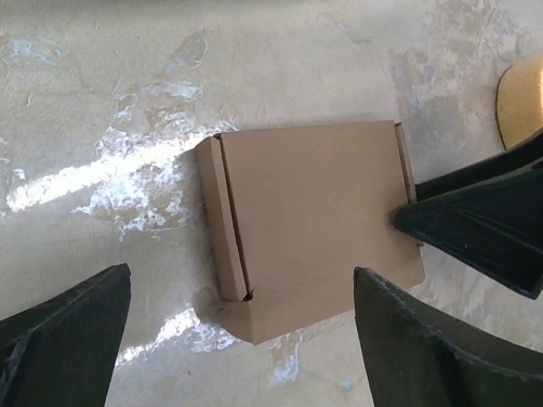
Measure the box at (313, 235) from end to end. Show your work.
Physical span ≈ 10.4 cm
Edge pixels: (299, 128), (325, 318)
Span in pixels = √((325 − 299)² + (318 − 128)²) = 192 px
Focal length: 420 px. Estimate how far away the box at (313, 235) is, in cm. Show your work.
Distance from the camera = focal length × physical span / span in pixels = 420 × 10.4 / 192 = 22.8 cm
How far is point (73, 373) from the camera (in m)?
0.10
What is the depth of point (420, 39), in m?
0.33
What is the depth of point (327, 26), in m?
0.28
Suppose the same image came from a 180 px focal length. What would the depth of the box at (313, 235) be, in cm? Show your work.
Distance from the camera = focal length × physical span / span in pixels = 180 × 10.4 / 192 = 9.8 cm
